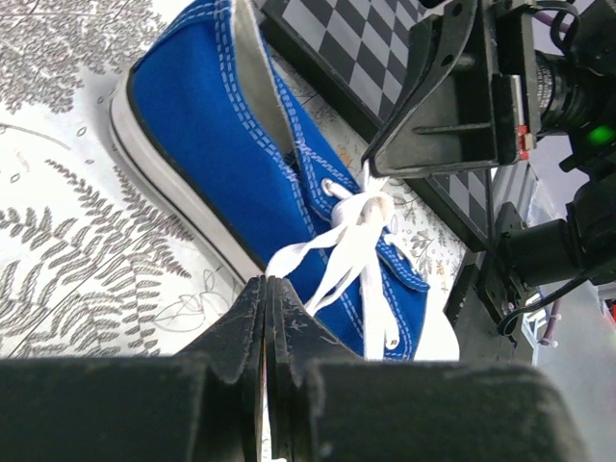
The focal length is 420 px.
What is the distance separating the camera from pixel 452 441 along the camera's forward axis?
0.098ft

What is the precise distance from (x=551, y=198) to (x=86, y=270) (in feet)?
2.480

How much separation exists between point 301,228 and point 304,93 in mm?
162

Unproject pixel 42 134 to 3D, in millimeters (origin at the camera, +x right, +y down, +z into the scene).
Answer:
(-111, -41, 165)

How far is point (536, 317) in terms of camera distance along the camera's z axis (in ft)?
1.624

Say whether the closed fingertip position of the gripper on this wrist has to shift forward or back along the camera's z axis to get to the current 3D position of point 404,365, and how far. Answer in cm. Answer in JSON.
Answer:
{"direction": "back", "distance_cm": 11.5}

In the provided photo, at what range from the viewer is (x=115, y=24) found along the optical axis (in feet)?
0.689

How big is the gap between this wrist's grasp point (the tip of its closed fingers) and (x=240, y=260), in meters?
0.051

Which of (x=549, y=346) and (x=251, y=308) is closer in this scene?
(x=251, y=308)

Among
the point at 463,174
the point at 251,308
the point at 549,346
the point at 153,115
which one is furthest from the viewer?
the point at 549,346

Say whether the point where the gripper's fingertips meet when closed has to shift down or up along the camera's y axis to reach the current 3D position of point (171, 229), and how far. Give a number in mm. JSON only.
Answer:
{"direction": "up", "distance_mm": 21}

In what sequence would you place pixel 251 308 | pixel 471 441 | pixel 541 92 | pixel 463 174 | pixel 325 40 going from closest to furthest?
pixel 471 441 → pixel 251 308 → pixel 541 92 → pixel 325 40 → pixel 463 174

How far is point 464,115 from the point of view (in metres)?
0.254

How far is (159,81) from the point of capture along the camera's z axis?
16.9 cm

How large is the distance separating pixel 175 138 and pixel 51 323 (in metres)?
0.089

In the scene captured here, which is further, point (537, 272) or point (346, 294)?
point (537, 272)

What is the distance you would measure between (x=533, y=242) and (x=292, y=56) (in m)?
0.312

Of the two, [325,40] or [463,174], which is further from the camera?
[463,174]

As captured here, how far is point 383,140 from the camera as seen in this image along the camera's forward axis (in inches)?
9.07

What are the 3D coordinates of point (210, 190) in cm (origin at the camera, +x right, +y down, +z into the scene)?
(-4.4, -1.8, 18.3)

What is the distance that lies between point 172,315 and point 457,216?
294 millimetres

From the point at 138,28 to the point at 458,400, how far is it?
249 millimetres

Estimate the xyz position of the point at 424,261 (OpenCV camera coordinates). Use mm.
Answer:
(98, 26, 358)

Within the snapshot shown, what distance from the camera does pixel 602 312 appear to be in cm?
71.3

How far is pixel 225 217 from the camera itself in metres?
0.187

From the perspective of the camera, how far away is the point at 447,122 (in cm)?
25.0

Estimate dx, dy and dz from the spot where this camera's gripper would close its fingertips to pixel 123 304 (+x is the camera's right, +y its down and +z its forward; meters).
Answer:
(-0.063, 0.010, 0.017)
